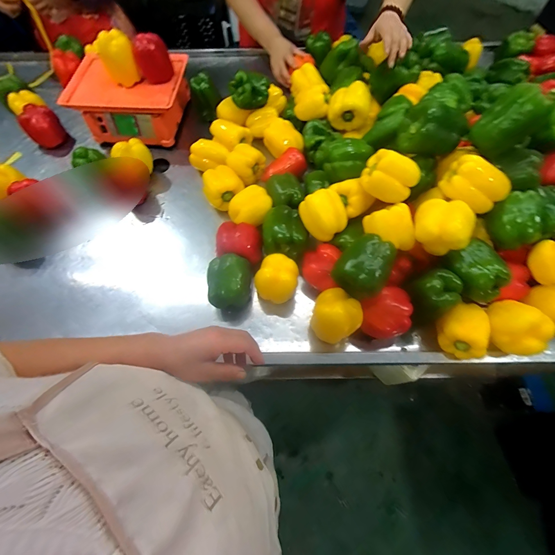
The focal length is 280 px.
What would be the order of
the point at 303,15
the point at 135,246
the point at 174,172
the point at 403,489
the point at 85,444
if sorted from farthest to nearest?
the point at 403,489 → the point at 303,15 → the point at 174,172 → the point at 135,246 → the point at 85,444

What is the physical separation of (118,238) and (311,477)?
1.142 metres

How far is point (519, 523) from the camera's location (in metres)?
1.018

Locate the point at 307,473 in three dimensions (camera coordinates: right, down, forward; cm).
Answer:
(12.4, 80.1, 113.0)

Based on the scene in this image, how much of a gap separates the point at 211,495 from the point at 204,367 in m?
0.154

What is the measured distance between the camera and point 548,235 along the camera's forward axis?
53.2cm

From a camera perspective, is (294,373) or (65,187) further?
(294,373)

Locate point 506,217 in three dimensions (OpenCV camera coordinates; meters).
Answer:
(0.415, -0.109, 0.501)

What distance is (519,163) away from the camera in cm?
50.4

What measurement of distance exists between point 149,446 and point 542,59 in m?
1.321

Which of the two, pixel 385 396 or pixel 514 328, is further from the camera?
pixel 385 396

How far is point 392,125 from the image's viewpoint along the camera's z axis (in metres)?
0.587

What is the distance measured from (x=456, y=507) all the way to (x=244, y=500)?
1.218 metres

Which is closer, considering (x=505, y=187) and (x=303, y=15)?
(x=505, y=187)

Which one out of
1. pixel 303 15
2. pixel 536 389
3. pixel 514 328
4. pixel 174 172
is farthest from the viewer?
pixel 536 389

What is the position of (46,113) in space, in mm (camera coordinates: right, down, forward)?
(-642, -457, 769)

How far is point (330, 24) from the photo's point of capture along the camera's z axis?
89.8 centimetres

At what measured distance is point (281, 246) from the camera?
59.1 cm

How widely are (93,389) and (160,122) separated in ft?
2.487

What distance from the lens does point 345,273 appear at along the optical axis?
0.471m

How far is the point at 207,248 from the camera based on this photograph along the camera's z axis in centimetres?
67.2

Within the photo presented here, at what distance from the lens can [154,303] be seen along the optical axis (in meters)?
0.615

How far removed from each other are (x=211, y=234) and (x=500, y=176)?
0.594m
